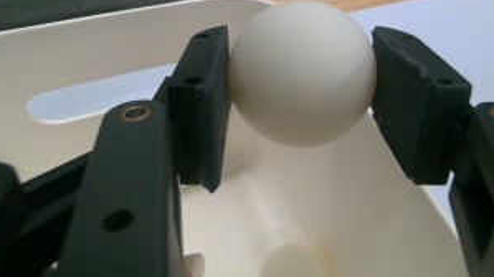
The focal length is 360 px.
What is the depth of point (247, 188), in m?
0.263
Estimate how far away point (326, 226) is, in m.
0.204
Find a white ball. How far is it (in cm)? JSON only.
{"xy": [303, 73], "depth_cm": 9.9}
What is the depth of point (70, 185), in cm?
7.4
